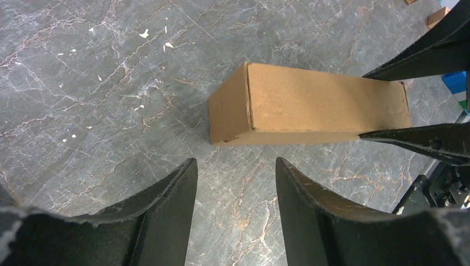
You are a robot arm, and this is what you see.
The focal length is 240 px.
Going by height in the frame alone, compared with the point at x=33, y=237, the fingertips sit higher.
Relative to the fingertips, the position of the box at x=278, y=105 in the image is higher.
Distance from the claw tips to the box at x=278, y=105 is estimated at 2.1 in.
